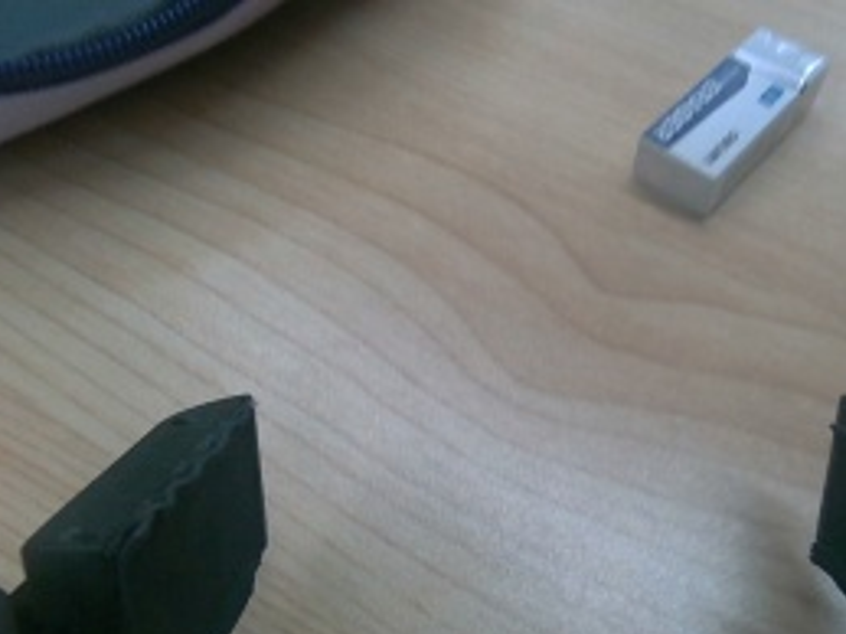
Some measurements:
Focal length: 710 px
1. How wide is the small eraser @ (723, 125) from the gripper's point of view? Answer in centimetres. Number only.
1.8
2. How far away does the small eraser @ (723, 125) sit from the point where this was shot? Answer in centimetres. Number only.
13.3
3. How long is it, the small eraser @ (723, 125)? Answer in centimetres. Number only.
4.4
